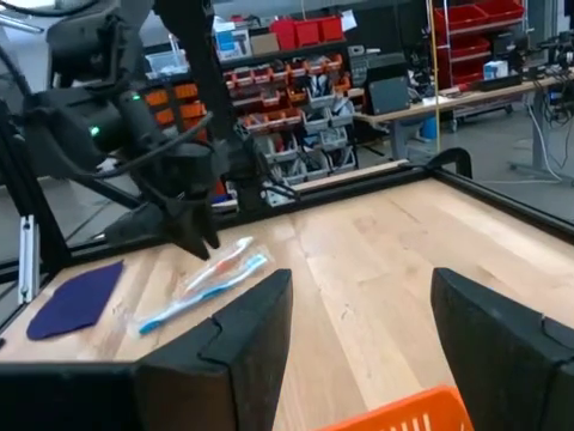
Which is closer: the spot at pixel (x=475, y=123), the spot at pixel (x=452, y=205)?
spot at pixel (x=452, y=205)
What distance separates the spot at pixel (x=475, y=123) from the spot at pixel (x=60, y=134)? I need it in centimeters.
544.1
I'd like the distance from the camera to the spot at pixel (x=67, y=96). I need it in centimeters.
35.1
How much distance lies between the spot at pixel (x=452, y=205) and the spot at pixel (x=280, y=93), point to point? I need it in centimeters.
183.0
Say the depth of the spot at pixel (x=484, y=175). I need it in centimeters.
310.7
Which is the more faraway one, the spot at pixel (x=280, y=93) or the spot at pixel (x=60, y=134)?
spot at pixel (x=280, y=93)
